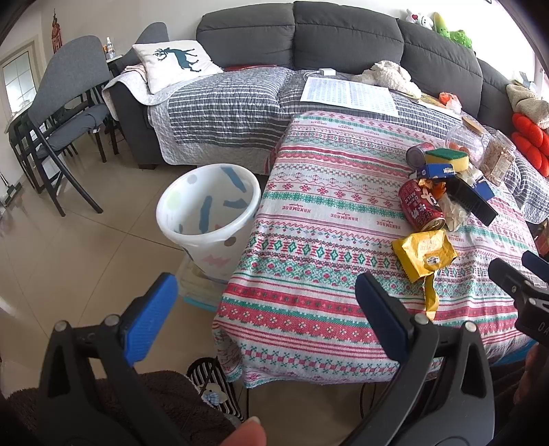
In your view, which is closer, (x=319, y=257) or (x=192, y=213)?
(x=319, y=257)

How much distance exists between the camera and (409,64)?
0.682 m

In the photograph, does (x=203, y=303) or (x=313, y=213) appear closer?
(x=313, y=213)

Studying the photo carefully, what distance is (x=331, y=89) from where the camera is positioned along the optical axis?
1.835 ft

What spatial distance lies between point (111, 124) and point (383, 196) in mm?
1563

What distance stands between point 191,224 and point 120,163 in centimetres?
103.0

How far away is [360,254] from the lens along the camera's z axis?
0.244 metres

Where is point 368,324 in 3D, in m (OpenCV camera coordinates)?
(0.109, 0.115, 0.183)

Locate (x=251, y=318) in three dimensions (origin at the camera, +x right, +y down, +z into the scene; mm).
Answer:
(-15, 107, 201)

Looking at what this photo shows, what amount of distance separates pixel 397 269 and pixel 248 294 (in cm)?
18.8

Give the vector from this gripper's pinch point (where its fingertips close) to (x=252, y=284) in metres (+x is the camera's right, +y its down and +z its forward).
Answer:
(-0.015, 0.043, 0.101)

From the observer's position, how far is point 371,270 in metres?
0.228

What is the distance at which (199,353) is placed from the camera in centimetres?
43.3

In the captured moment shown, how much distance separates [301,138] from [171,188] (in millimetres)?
294

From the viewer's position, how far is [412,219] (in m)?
0.256

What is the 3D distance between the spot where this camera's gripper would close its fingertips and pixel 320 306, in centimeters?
11.2

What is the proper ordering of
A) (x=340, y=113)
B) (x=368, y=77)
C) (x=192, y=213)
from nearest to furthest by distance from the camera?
(x=192, y=213) → (x=340, y=113) → (x=368, y=77)

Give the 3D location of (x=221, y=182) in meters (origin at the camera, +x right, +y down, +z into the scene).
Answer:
(-0.093, -0.071, 0.429)

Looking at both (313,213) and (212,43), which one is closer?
(313,213)

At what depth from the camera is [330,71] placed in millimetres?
742

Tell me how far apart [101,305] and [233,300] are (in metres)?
0.612

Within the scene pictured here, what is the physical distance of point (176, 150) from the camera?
0.789 meters

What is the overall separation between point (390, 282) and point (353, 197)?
14.9cm

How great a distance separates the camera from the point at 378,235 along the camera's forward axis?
0.263m

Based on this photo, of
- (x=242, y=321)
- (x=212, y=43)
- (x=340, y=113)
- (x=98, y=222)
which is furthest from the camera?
(x=212, y=43)

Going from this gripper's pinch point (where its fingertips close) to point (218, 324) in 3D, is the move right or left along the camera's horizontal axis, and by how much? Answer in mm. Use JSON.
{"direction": "left", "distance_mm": 54}

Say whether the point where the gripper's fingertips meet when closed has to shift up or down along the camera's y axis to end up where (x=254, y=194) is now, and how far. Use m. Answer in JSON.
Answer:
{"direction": "up", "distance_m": 0.070}
